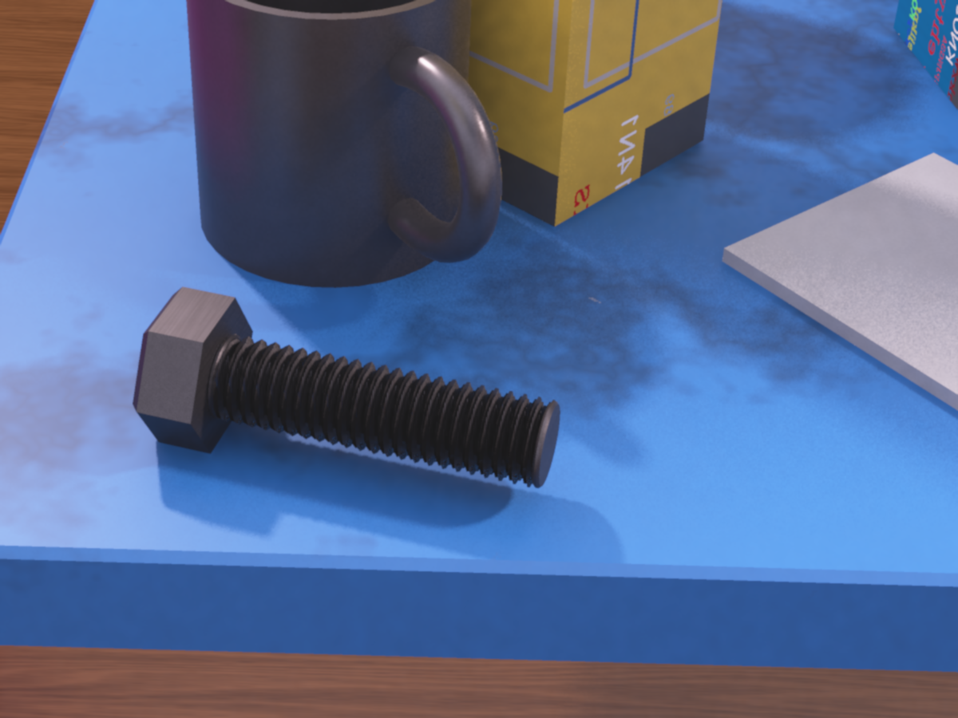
For the spot at (583, 524) and the spot at (831, 234), which is farther from the camera?
=> the spot at (831, 234)
Tell me the distance from the viewpoint to the spot at (262, 296).
=> 0.446 metres
quick q: the spot at (364, 148) under 0.6 metres from the cam? Reply YES or NO.
=> YES
Estimate the real-world distance between the mug at (340, 137) and the bolt at (326, 397).
=> 0.076 metres
Can you measure the spot at (831, 234) to the spot at (364, 148)?
=> 0.132 metres
Identify whichever of the spot at (215, 583) and the spot at (828, 353) lies farther from the camera.
=> the spot at (828, 353)
